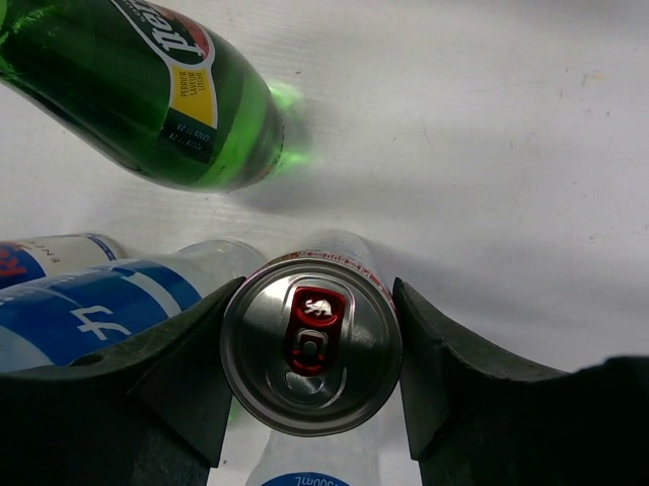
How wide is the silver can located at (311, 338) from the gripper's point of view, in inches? I'd estimate 2.0 inches.
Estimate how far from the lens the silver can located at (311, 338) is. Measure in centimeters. Close to 11.0 centimeters.
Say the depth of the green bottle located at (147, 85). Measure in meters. The green bottle located at (147, 85) sits about 0.110 meters away.
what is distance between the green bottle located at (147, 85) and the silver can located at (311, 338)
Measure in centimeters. ~8.4 centimeters
